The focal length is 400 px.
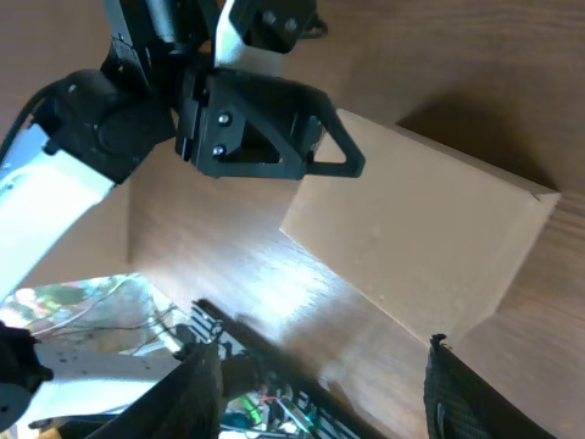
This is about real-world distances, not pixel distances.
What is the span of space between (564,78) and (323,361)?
44.4 centimetres

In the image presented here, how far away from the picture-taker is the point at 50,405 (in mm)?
395

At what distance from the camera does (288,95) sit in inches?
11.19

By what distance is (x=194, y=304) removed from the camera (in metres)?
0.770

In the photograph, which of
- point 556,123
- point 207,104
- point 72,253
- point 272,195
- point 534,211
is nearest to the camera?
point 207,104

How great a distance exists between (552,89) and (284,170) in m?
0.268

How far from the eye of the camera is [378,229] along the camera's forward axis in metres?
0.335

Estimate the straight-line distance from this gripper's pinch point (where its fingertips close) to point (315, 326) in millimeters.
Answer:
487

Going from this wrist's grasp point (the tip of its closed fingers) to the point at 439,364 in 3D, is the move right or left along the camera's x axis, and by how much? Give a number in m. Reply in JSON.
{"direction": "right", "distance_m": 0.024}

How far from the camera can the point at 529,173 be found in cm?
35.0

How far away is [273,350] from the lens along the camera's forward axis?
0.636 m

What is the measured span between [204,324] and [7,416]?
1.305 feet

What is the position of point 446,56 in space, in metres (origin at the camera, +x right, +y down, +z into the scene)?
(0.162, -0.171, 0.401)

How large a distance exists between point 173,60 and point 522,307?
0.377 metres

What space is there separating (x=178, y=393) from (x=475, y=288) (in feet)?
0.849

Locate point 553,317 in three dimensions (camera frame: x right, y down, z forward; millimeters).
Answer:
(240, 90, 342)

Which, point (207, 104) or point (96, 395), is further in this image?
point (96, 395)

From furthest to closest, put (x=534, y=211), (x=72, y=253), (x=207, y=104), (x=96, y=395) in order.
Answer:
1. (x=72, y=253)
2. (x=96, y=395)
3. (x=534, y=211)
4. (x=207, y=104)

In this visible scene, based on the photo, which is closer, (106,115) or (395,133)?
(106,115)

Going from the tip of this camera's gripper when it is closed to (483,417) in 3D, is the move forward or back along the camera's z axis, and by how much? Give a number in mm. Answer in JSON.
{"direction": "back", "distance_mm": 34}

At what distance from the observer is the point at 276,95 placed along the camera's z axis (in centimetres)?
27.7

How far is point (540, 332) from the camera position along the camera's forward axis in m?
0.351

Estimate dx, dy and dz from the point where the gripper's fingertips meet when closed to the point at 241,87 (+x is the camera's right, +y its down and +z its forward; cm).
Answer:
(-3.8, -11.6, 15.1)

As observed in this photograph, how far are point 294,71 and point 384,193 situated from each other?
30.5 centimetres

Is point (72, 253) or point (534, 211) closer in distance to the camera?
point (534, 211)

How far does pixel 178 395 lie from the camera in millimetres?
71

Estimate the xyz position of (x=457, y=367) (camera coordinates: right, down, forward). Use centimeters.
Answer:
(3.3, 3.0, 7.7)
